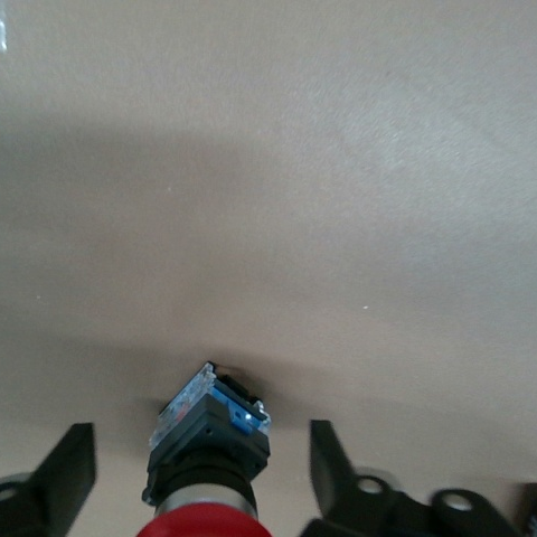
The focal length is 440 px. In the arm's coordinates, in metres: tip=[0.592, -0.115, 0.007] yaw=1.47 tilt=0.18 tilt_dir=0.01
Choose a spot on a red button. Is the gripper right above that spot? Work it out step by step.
Red button: pixel (204, 448)
Where the gripper would land: (204, 412)
Error right in the picture ≈ 0.002 m
Error up in the picture ≈ 0.011 m, after correcting for the viewing angle (in raw pixels, the point is below the landing spot)
Picture right, in the arm's axes = (cos(yaw), sin(yaw)) = (cos(1.47), sin(1.47)) = (0.101, 0.995)
Picture up, in the arm's axes = (-sin(yaw), cos(yaw)) = (-0.995, 0.101)
Move = error right · picture right + error up · picture up = 0.002 · (0.101, 0.995) + 0.011 · (-0.995, 0.101) = (-0.011, 0.003) m
Goal = tip + move = (0.592, -0.115) + (-0.011, 0.003) = (0.581, -0.112) m
Distance to move = √((-0.011)² + 0.003²) = 0.011 m
Lined up (within 0.02 m)? 0.011 < 0.02, so yes
